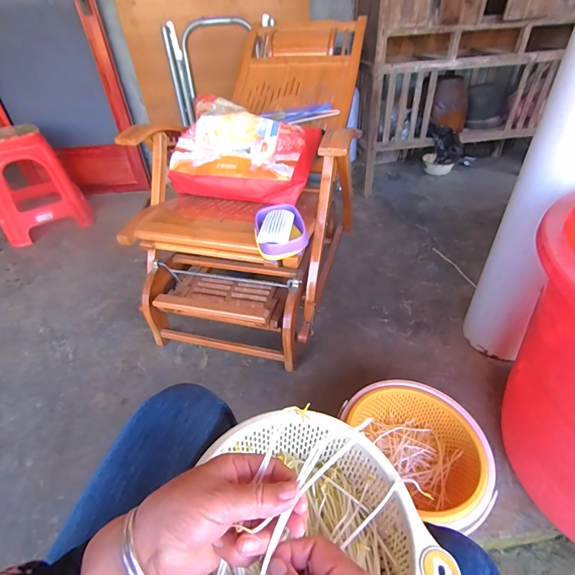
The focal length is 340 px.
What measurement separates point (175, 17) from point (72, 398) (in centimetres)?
166.6

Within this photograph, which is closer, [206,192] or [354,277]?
[206,192]

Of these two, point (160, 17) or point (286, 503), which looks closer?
point (286, 503)

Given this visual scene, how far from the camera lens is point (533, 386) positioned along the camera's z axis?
623 mm

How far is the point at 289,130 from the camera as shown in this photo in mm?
1027

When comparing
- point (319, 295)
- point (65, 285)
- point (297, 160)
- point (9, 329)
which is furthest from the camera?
point (65, 285)

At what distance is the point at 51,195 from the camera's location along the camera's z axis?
7.143 ft

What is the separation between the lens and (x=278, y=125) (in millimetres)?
1024

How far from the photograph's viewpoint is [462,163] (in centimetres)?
222.5

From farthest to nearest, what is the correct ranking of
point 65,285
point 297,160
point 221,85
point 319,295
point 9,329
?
point 221,85, point 65,285, point 9,329, point 319,295, point 297,160

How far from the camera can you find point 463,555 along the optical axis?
1.215 feet

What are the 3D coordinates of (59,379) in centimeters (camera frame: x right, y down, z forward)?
(-70.6, 28.7, 105.3)

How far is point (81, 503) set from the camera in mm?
367

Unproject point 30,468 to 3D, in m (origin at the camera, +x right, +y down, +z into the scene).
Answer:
(-0.643, 0.452, 0.848)

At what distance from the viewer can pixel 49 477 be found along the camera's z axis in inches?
32.90

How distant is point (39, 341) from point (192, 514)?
123.9 centimetres

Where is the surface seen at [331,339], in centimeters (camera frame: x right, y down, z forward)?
(14.2, 17.1, 111.0)

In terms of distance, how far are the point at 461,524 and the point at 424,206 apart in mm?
1545

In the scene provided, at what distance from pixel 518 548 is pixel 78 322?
1.427m

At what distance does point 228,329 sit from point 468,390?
763mm

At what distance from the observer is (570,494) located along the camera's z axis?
0.587 metres

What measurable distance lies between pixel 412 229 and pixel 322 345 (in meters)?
0.863

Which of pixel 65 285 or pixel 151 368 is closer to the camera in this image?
pixel 151 368
